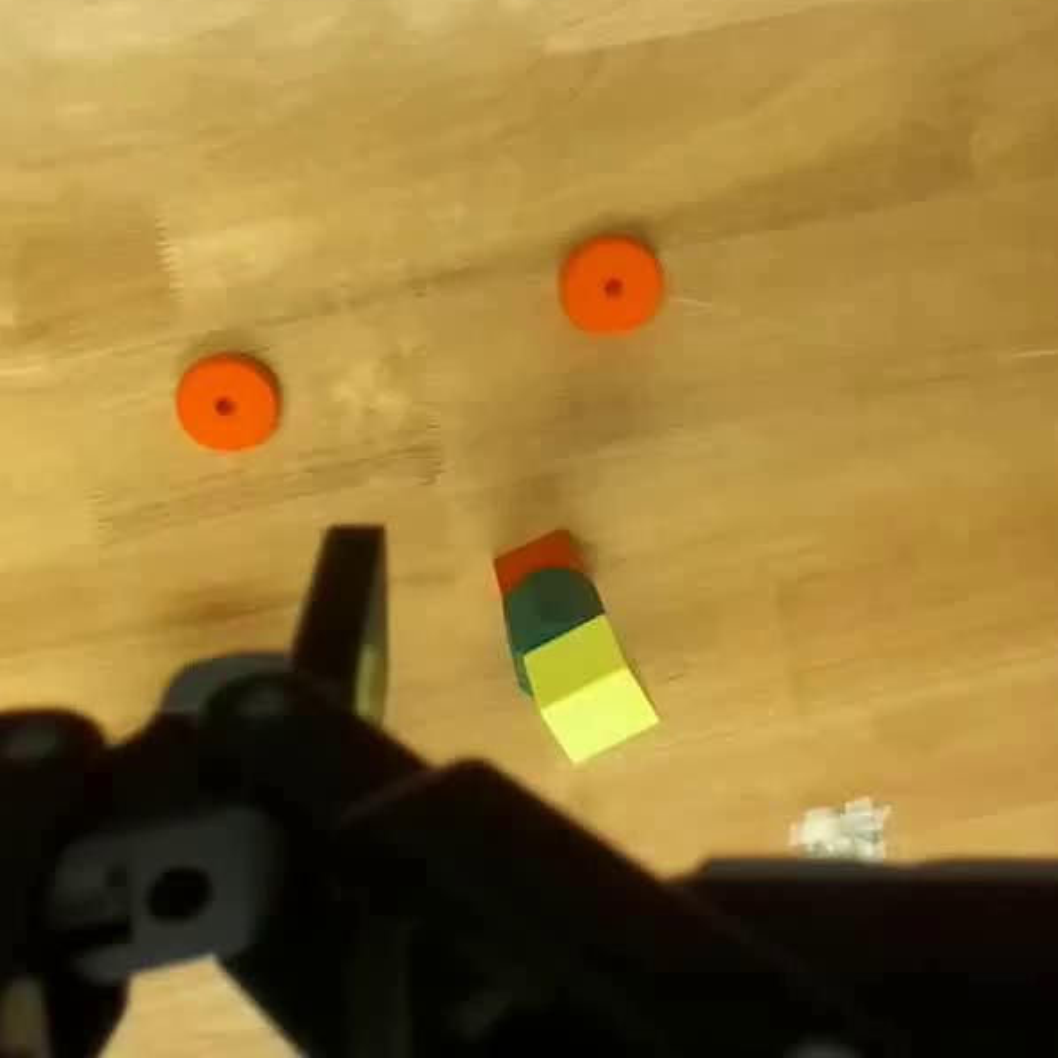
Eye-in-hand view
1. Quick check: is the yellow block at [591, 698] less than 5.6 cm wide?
yes
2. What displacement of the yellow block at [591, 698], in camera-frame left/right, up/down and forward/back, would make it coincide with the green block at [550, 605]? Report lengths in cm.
1.2 to the left, then 2.6 up, then 3.7 forward
